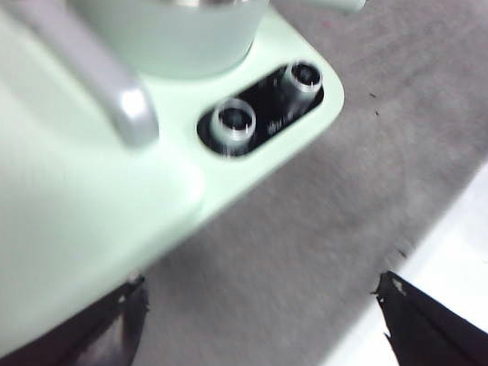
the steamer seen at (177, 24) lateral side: Left.
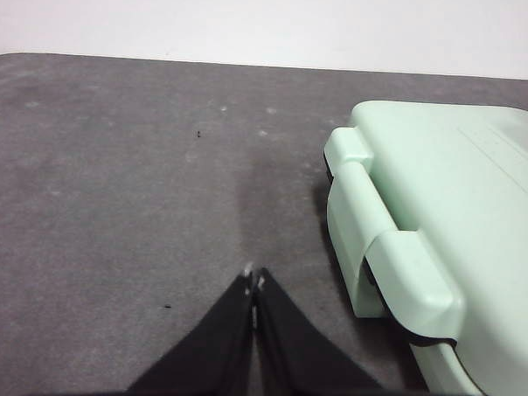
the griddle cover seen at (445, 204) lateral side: Right.
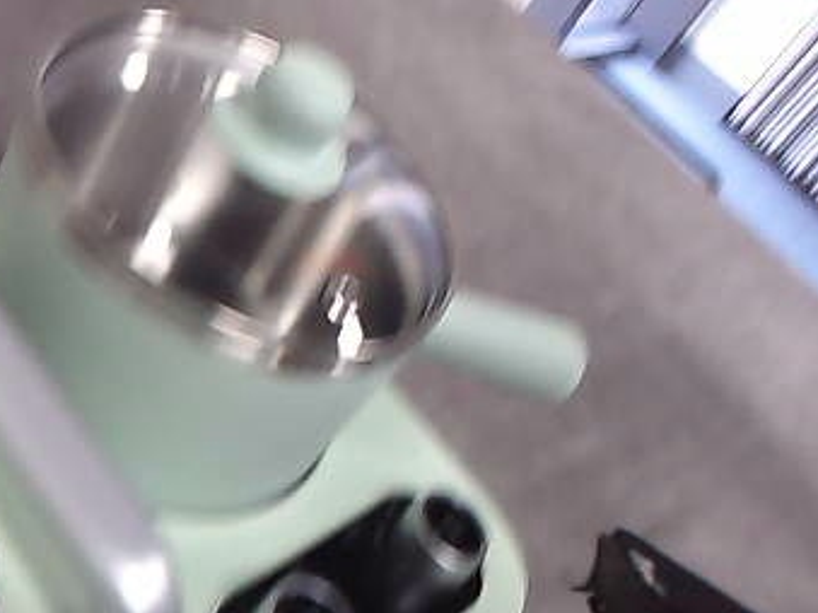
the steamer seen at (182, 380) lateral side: Left.
